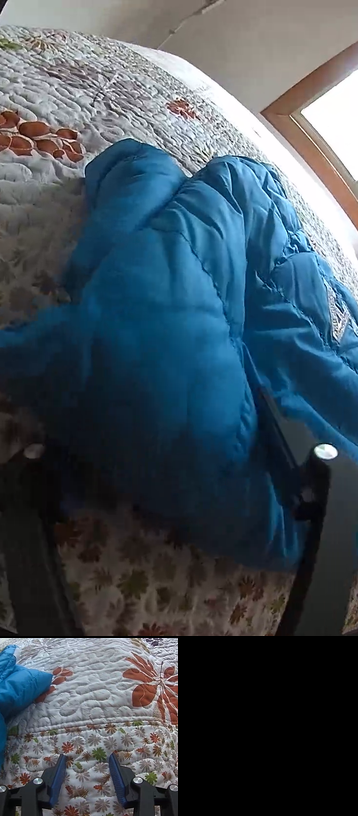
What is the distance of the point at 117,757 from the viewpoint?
12.0 cm

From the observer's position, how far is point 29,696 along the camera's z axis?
0.145 meters

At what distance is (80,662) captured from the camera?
0.199m

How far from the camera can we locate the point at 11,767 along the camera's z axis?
0.124m

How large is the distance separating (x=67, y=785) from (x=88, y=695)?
0.110 meters

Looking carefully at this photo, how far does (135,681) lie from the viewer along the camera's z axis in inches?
6.42

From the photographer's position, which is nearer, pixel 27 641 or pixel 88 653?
pixel 88 653

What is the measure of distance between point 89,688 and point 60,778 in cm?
11.9

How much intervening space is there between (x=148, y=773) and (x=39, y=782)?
100 millimetres

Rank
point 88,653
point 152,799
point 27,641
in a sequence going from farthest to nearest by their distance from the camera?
1. point 27,641
2. point 88,653
3. point 152,799

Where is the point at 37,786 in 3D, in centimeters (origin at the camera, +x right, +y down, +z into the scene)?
(-3.2, 3.8, 6.9)

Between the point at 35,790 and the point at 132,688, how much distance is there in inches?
6.24

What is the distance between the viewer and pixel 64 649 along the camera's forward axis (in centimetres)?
23.7

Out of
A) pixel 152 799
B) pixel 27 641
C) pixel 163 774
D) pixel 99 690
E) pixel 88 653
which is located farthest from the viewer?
pixel 27 641

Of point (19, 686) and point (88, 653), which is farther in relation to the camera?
point (88, 653)

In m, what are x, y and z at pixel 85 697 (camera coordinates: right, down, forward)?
(-0.004, -0.038, 0.157)

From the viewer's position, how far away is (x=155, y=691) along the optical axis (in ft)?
0.594

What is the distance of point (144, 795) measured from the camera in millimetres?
62

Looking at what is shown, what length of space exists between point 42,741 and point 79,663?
0.143 meters

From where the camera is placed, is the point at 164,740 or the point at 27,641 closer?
the point at 164,740

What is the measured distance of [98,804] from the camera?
0.098 metres

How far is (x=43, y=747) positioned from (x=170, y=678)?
26.5 cm

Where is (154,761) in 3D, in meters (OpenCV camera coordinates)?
(0.070, 0.037, 0.118)
